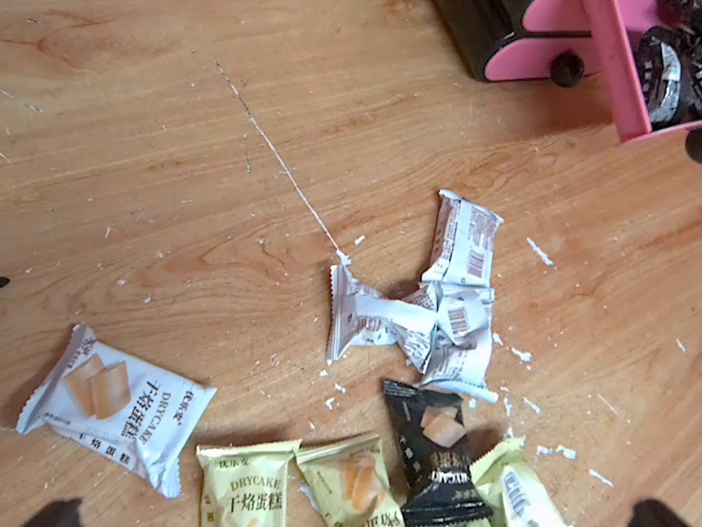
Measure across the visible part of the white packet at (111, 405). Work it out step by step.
Real size ≈ 7.5 cm
Edges: (46, 377), (188, 439)
Size in the image = √((188 − 46)² + (439 − 377)²) = 155 px
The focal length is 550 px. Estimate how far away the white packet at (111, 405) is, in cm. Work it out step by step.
Distance = focal length × real size / size in the image = 550 × 7.5 / 155 = 26.6 cm
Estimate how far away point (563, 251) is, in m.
0.457
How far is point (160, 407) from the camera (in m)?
0.282
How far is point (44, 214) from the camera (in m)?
0.322
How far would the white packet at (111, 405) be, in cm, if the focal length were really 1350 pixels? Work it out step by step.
Distance = focal length × real size / size in the image = 1350 × 7.5 / 155 = 65.3 cm
